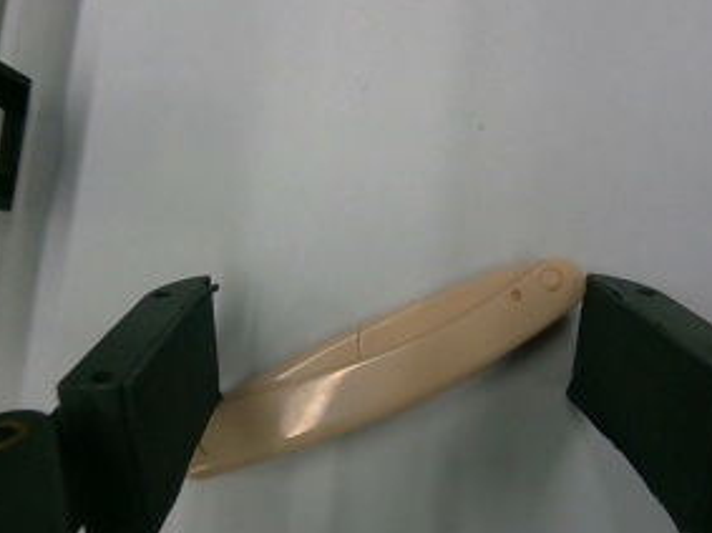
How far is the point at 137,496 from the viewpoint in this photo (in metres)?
0.064

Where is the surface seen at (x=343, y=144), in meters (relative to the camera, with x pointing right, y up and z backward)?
(-0.003, 0.025, -0.111)

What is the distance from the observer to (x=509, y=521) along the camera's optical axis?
102 mm

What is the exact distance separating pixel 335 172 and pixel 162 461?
2.52 inches

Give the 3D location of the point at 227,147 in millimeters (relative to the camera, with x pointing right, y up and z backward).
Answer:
(-26, 24, -112)

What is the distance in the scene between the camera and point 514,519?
102mm

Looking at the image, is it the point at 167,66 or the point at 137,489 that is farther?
the point at 167,66

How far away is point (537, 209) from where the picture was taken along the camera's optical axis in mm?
109

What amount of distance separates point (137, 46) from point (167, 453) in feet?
0.283

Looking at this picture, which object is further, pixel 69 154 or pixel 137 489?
pixel 69 154

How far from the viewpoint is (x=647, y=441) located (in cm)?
7.3

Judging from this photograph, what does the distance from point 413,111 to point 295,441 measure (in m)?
0.069

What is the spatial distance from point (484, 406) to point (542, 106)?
6.1 centimetres

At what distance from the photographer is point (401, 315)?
0.104 meters

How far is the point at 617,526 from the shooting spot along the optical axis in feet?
0.334

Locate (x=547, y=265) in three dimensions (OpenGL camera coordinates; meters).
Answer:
(0.037, 0.000, -0.105)

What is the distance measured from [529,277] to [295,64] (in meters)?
0.064

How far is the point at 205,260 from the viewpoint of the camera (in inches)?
4.31

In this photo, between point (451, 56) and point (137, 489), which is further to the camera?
point (451, 56)

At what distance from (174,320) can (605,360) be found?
63 millimetres

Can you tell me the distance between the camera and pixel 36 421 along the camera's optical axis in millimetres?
60
